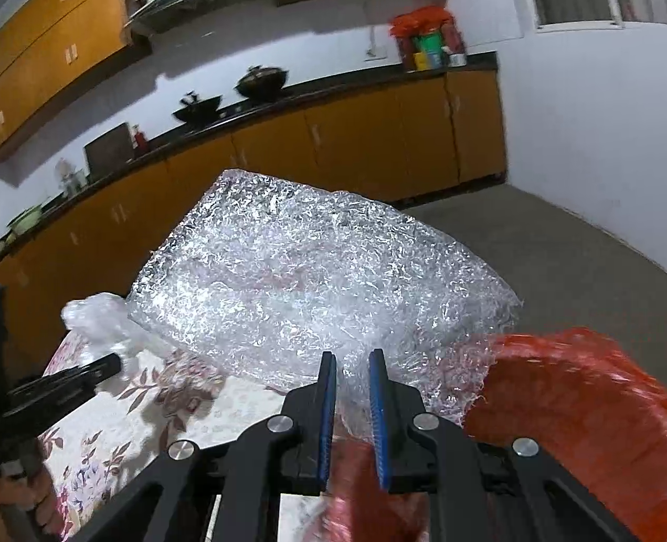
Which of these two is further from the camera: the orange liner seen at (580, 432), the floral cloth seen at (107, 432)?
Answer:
floral cloth
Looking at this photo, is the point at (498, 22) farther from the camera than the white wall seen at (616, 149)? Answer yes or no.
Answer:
yes
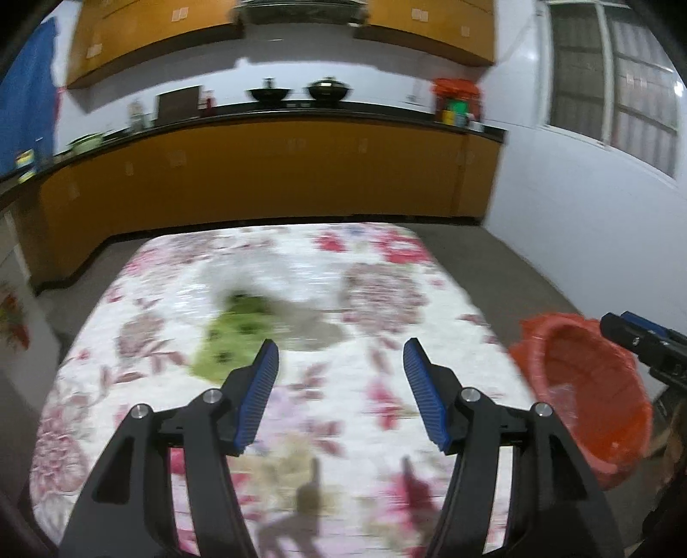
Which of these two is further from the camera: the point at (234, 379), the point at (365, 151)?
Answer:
point at (365, 151)
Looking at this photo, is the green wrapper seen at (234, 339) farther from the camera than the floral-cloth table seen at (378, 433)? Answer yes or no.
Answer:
yes
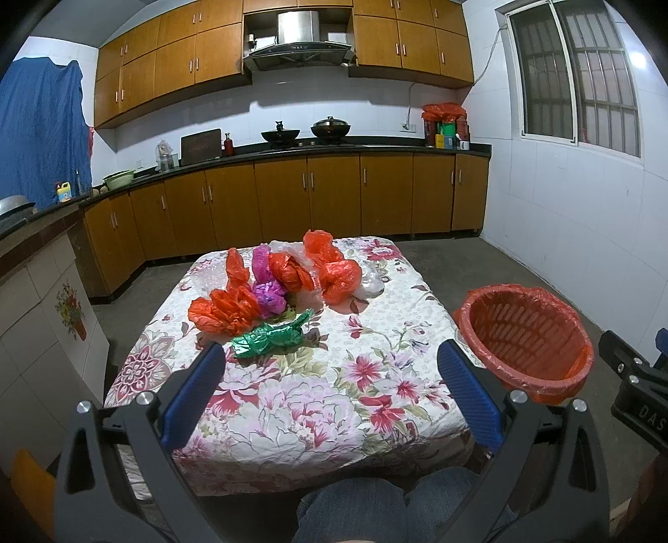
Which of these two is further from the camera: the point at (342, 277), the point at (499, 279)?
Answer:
point at (499, 279)
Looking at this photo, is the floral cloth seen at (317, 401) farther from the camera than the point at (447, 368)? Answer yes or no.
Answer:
yes
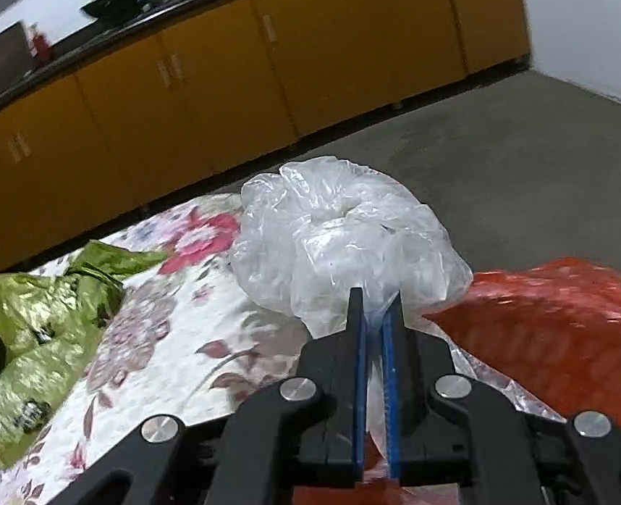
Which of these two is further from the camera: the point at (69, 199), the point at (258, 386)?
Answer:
point at (69, 199)
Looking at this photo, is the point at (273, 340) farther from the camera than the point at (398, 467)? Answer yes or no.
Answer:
yes
